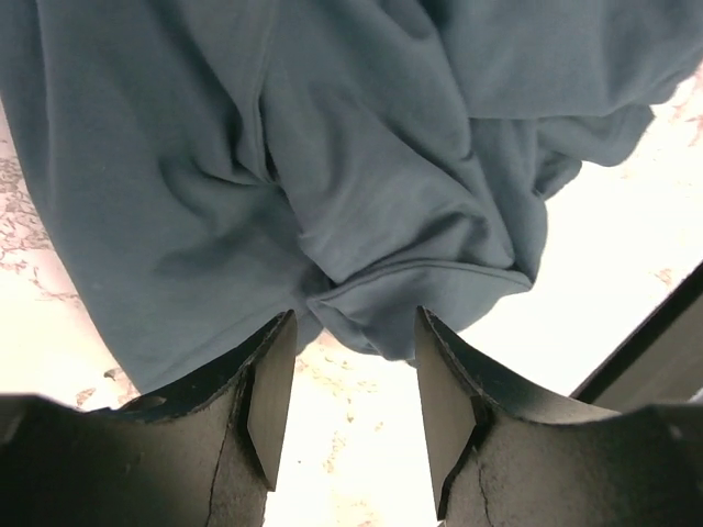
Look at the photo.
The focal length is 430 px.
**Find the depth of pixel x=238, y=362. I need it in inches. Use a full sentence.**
Relative to the camera, pixel x=238, y=362 sits at a depth of 3.8 inches.

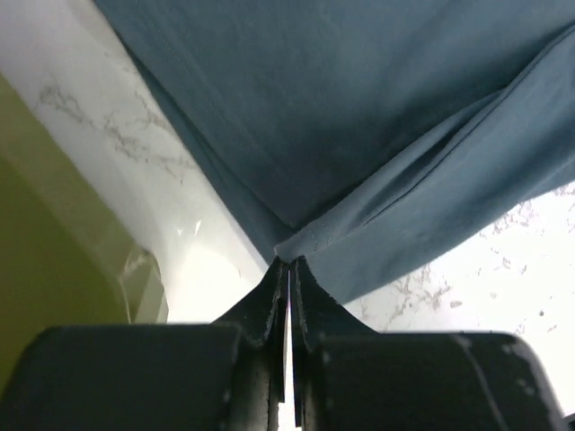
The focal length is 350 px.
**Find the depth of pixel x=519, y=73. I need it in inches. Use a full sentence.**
Relative to the camera, pixel x=519, y=73 sits at a depth of 7.9 inches.

